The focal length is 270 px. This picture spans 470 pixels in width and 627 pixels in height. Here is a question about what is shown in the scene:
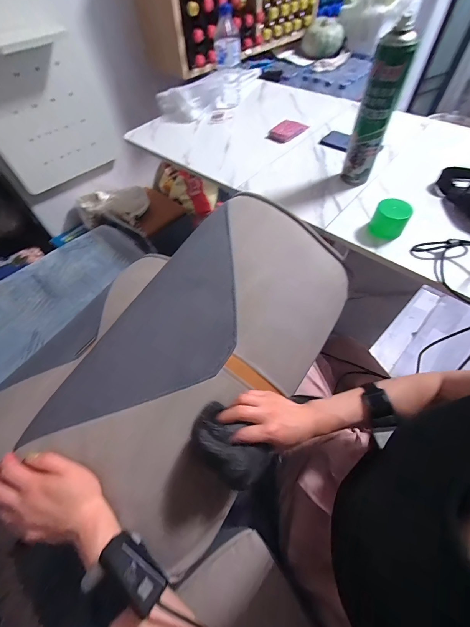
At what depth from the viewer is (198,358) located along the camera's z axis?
50.7 centimetres

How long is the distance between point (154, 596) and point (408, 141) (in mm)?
1141

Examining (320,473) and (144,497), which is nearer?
(144,497)

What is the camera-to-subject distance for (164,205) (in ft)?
4.008

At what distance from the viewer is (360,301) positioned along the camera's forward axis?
942 millimetres

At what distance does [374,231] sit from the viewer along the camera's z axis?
0.535 metres

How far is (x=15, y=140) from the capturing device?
0.870 metres

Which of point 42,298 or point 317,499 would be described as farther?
point 42,298

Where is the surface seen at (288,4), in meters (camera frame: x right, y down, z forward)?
(0.212, -1.229, 1.051)

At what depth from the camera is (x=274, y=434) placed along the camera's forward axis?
1.229 ft

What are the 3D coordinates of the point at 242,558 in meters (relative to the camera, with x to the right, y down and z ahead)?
(0.011, 0.352, 0.386)

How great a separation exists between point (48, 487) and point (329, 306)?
0.533m

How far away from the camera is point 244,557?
1.269ft

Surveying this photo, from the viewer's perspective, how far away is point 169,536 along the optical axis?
14.64 inches

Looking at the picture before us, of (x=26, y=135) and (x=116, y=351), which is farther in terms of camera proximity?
(x=26, y=135)

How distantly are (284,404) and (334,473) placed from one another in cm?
14.7

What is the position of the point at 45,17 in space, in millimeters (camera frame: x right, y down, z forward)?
(-534, -837, 750)

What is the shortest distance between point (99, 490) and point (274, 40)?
162.6 centimetres

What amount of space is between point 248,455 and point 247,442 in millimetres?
18

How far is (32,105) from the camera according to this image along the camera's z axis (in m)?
0.839

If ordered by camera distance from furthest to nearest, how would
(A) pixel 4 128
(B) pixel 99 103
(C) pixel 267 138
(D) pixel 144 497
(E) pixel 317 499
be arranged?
(B) pixel 99 103, (A) pixel 4 128, (C) pixel 267 138, (E) pixel 317 499, (D) pixel 144 497

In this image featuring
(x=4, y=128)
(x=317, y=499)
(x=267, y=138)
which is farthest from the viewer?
(x=4, y=128)

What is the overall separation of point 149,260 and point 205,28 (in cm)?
85.0
